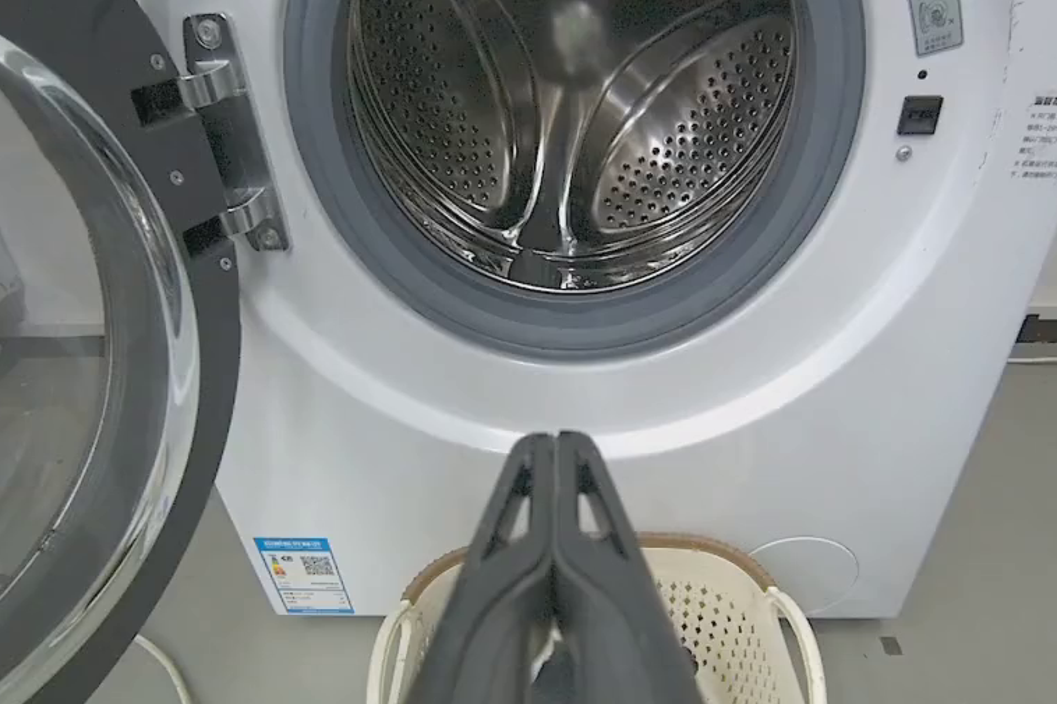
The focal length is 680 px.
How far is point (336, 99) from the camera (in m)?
0.40
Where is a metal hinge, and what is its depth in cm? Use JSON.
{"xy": [216, 87], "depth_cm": 38.1}
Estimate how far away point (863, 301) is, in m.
0.46
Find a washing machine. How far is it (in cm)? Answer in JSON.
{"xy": [265, 212], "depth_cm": 43.1}
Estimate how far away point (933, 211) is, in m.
0.42
